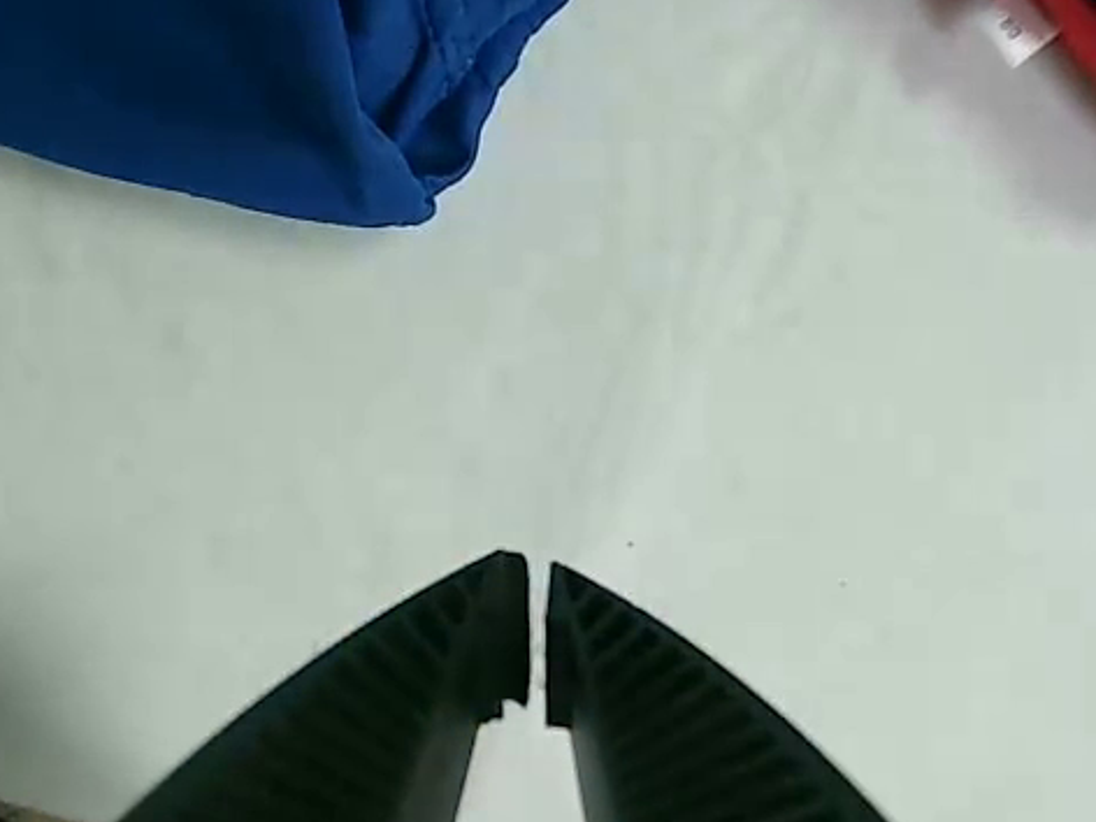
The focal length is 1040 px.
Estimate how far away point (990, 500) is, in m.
0.261
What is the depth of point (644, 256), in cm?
23.5
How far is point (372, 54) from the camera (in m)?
0.211
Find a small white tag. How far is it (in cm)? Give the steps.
Position in the image: (1013, 22)
Opposite edges: (995, 3), (1037, 52)
Apparent span = sqrt((1037 - 995)**2 + (52 - 3)**2) = 65 px
Actual span ~ 1.4 cm
Distance from the camera = focal length * actual span / apparent span = 1040 * 1.4 / 65 = 22.4 cm
